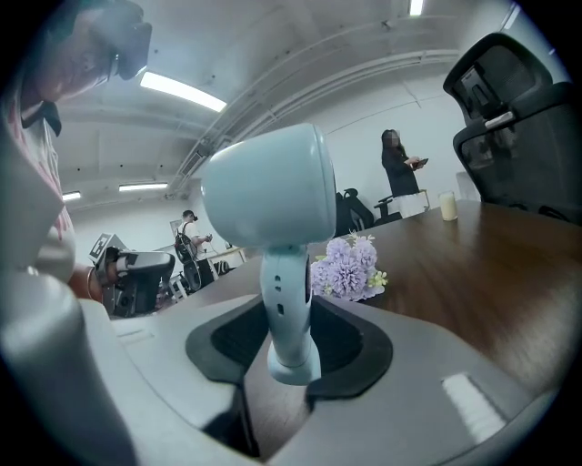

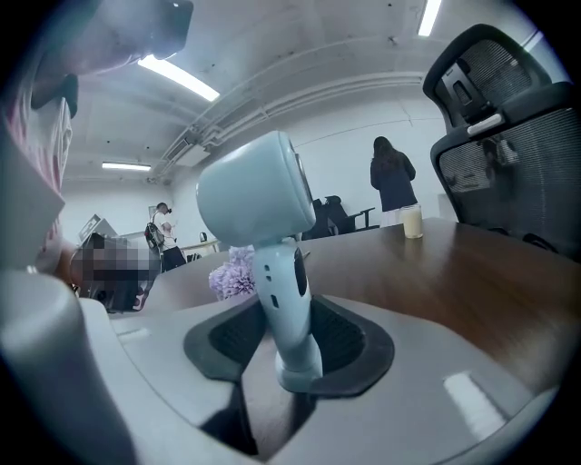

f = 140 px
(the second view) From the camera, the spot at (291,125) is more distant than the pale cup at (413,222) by 205.7cm.
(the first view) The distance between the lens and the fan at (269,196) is 7.1cm.
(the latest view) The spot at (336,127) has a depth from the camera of 207.1cm.
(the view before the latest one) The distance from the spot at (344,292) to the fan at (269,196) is 20.2cm.
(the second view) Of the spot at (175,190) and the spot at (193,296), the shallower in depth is the spot at (193,296).
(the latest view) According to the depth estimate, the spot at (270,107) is 184.7cm from the camera.
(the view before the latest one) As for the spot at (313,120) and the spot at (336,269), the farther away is the spot at (313,120).
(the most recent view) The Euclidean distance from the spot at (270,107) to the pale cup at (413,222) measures 261.5cm.
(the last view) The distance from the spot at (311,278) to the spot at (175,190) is 565.2cm.
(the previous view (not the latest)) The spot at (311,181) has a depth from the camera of 6.9cm.
